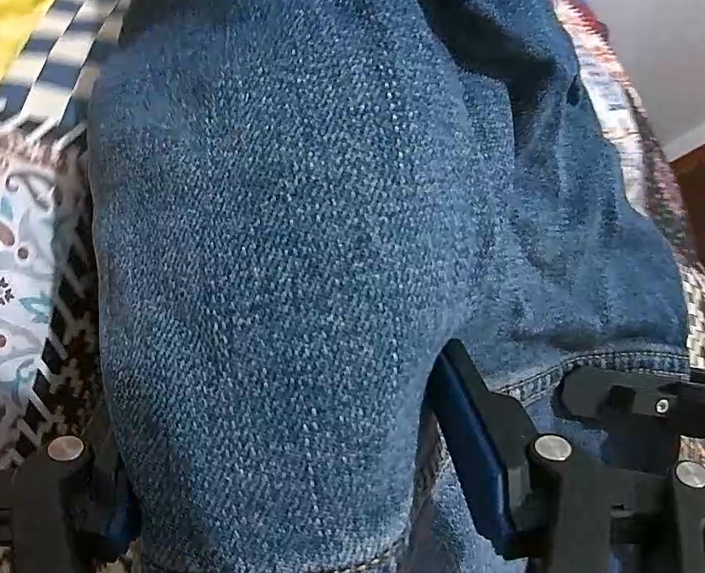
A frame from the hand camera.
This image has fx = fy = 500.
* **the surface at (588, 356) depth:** 0.183 m
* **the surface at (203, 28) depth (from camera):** 0.076 m
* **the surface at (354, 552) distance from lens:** 0.070 m
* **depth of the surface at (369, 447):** 0.071 m
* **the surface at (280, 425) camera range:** 0.068 m
